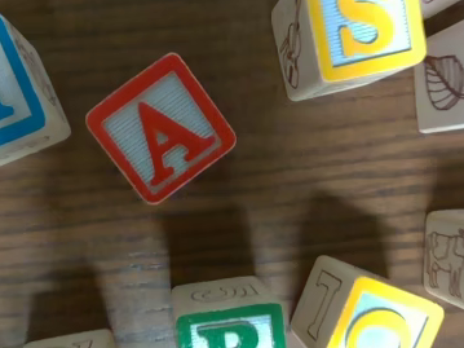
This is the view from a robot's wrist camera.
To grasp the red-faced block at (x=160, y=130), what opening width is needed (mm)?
29 mm

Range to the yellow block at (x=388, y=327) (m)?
0.119 m

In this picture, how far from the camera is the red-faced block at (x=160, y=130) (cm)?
10.6 cm

